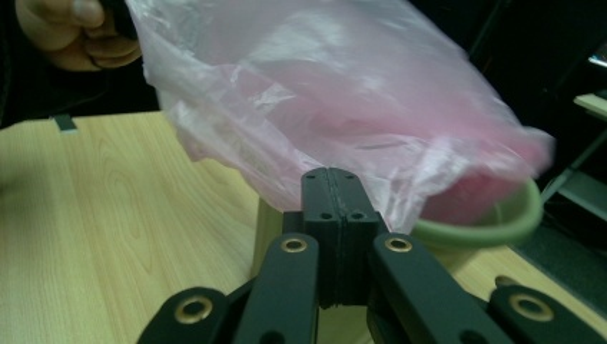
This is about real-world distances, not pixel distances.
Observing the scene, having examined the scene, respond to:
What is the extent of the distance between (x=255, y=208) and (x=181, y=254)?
11.3 centimetres

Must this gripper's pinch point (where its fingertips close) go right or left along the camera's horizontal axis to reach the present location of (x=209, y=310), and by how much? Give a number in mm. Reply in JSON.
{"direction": "left", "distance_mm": 25}

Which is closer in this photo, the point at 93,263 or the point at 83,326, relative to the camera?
the point at 83,326

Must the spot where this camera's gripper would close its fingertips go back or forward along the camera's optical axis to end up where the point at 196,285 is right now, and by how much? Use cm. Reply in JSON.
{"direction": "forward", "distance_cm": 19.7}

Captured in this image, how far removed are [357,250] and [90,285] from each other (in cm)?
30.5

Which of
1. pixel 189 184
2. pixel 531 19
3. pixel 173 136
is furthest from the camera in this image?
pixel 531 19

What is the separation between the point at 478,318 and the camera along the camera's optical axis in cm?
4.9

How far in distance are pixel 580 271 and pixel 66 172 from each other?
2.108 metres

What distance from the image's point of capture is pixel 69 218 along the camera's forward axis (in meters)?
0.334

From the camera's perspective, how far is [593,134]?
148.2 cm

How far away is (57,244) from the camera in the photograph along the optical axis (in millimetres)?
309

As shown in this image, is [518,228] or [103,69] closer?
[518,228]

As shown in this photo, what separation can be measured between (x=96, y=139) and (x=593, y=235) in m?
2.326

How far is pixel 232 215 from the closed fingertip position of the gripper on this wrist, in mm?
302

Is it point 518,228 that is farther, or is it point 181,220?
point 181,220

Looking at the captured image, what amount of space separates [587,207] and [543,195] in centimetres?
18.4

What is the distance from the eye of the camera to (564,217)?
1.795 metres

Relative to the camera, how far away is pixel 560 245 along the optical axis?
5.515 feet

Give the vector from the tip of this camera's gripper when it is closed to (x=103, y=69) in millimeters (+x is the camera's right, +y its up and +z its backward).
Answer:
(-186, 98, -163)

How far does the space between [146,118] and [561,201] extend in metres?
2.162

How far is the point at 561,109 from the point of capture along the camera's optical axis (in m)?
1.414

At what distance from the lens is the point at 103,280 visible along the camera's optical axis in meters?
0.291

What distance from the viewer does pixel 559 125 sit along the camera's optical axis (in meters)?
1.488

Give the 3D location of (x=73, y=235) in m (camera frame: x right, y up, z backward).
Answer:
(-0.237, -0.066, -0.319)

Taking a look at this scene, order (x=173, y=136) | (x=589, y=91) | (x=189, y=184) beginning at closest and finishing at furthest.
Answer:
1. (x=189, y=184)
2. (x=173, y=136)
3. (x=589, y=91)

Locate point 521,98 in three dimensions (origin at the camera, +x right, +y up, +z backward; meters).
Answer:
(1.058, 0.356, -1.492)

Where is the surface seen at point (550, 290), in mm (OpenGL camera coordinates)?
(345, -165, -431)
